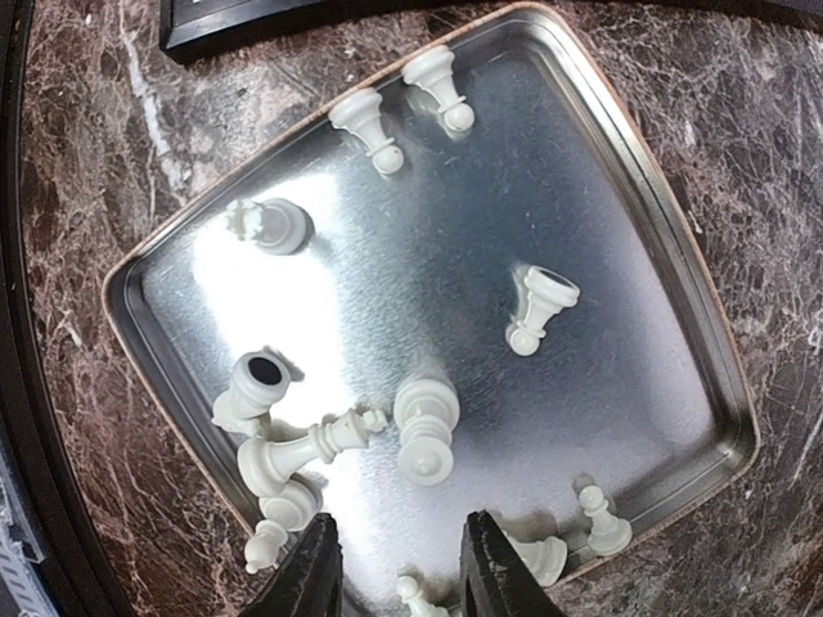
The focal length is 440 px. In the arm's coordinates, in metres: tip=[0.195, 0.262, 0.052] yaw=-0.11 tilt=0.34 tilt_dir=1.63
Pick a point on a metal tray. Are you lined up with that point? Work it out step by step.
Metal tray: at (630, 397)
Going straight down, the gripper lands at: (409, 460)
Error right in the picture ≈ 0.071 m
Error up in the picture ≈ 0.019 m
Picture right, in the arm's axes = (cos(yaw), sin(yaw)) = (cos(-0.11), sin(-0.11)) = (0.994, -0.110)
Picture up, in the arm's axes = (-sin(yaw), cos(yaw)) = (0.110, 0.994)
Move = error right * picture right + error up * picture up = 0.071 * (0.994, -0.110) + 0.019 * (0.110, 0.994) = (0.073, 0.011) m
Target = tip + move = (0.195, 0.262) + (0.073, 0.011) = (0.268, 0.273) m
Length of the move = sqrt(0.073^2 + 0.011^2) = 0.074 m
Lined up (within 0.02 m)? 0.074 >= 0.02, so no
